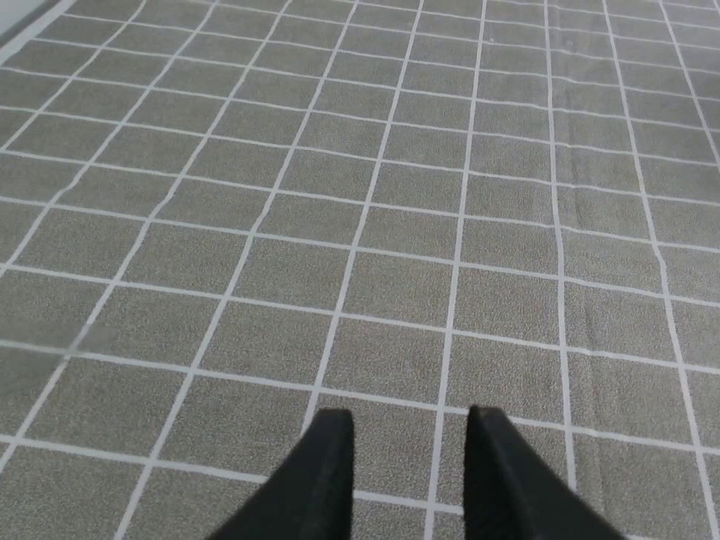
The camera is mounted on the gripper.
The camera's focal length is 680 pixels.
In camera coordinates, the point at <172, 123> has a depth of 38.7cm.
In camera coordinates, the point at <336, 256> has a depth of 31.4cm.
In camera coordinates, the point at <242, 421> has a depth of 24.7cm.
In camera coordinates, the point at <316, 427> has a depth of 10.3cm.
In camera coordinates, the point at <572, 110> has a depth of 42.1cm.
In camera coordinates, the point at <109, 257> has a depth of 30.5cm.
